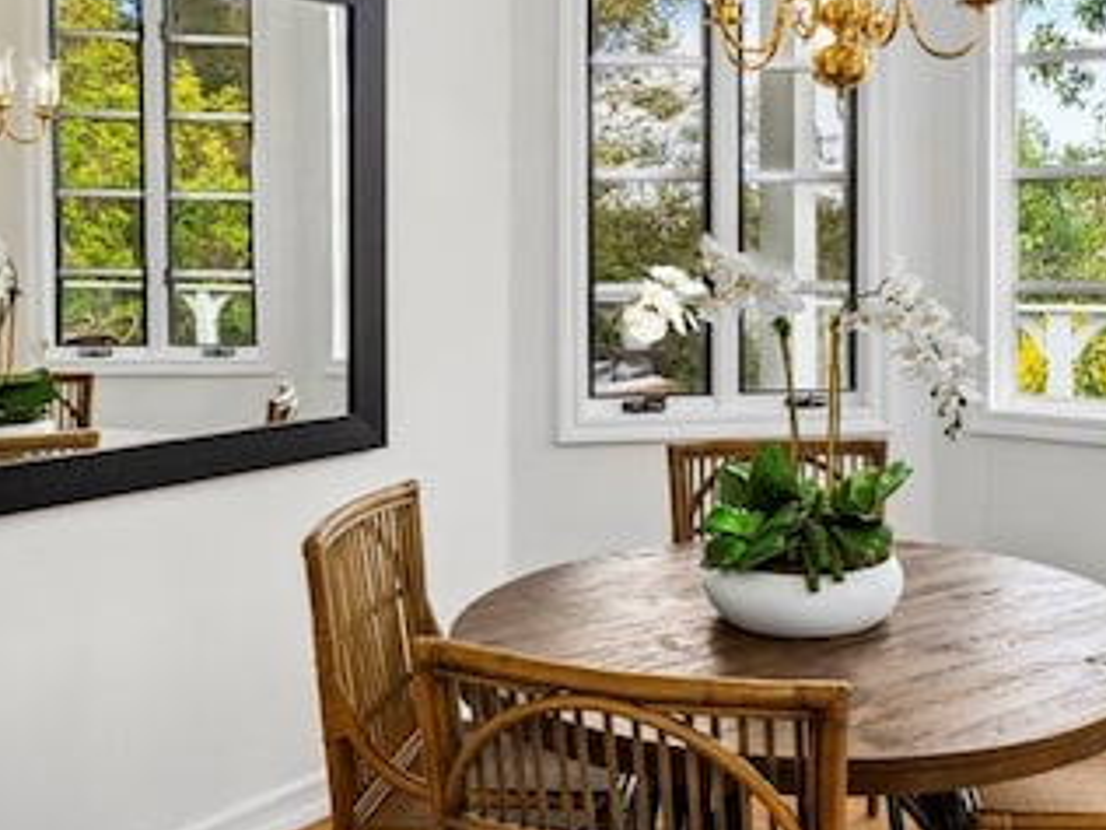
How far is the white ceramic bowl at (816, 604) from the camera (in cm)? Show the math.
Endpoints: (708, 600), (905, 588)
Real span ~ 28.8 cm
Apparent span = sqrt((905 - 708)**2 + (600 - 588)**2) = 197 px
Focal length ~ 1330 px
Depth = focal length * real span / apparent span = 1330 * 28.8 / 197 = 194.4 cm
